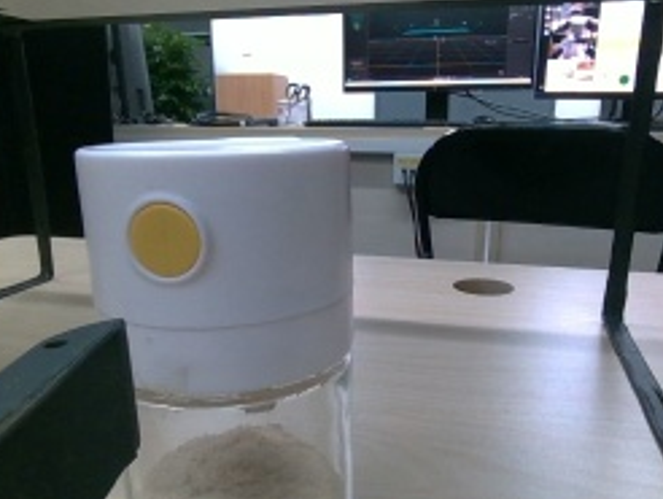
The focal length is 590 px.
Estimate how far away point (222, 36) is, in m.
4.237
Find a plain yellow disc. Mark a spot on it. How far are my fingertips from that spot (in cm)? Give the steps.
Where the fingertips would meet: at (403, 345), depth ≈ 11.2 cm
Plain yellow disc: at (165, 241), depth ≈ 11.7 cm
Ahead = object depth − fingertip depth = 11.7 − 11.2 = 0.5 cm
Right of the fingertips ≈ -4.7 cm
Down from the fingertips ≈ -2.0 cm
Total distance = √(ahead² + right² + down²) = √(0.5² + (-4.7)² + (-2.0)²) = 5.1 cm
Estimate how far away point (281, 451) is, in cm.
13.9
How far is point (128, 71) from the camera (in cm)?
213.2
